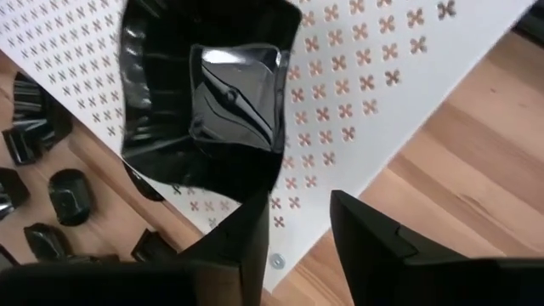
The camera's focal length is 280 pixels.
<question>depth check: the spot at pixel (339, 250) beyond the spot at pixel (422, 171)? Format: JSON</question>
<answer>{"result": false}</answer>
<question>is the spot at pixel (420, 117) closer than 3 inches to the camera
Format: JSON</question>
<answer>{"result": false}</answer>
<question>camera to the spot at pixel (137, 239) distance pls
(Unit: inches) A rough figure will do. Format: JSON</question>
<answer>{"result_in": 16}</answer>
